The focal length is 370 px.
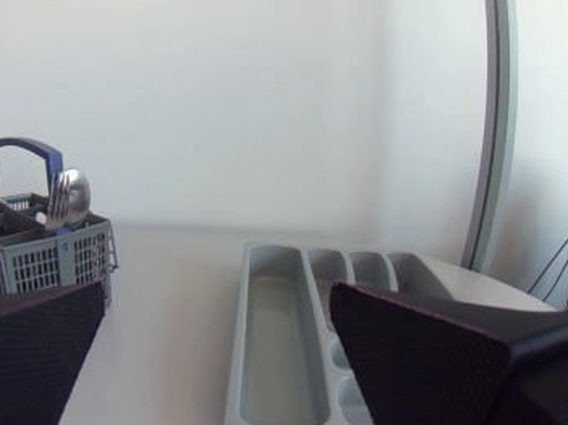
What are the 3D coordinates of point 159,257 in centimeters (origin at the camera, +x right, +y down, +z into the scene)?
(-21.5, 8.1, 61.2)

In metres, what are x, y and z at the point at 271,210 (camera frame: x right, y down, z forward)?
(-0.029, -0.004, 0.830)

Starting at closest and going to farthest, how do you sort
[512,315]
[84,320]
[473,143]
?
[512,315], [84,320], [473,143]

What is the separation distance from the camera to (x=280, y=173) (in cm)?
81.1

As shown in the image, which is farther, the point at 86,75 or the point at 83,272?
the point at 86,75

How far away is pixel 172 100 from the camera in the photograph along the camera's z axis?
2.370 ft

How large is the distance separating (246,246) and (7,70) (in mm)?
680

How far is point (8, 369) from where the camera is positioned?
50 mm

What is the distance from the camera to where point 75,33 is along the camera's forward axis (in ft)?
2.081

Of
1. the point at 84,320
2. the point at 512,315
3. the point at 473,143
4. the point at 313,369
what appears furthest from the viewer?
the point at 473,143

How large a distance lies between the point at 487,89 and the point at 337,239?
0.477 m

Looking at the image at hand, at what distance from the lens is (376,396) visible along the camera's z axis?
0.082 m

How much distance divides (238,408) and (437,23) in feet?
3.019

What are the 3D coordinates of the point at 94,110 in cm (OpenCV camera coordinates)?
(-40.0, -22.0, 69.2)

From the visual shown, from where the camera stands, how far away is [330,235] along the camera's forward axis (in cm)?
87.5

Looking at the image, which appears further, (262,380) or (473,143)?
(473,143)

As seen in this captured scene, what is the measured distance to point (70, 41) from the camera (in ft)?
2.091

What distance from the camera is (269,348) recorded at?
1.314ft

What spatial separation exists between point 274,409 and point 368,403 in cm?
25.6

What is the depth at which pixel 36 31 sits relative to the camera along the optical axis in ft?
2.002

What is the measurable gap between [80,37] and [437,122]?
0.863 metres

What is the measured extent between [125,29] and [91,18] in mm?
86

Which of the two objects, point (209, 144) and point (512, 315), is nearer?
point (512, 315)
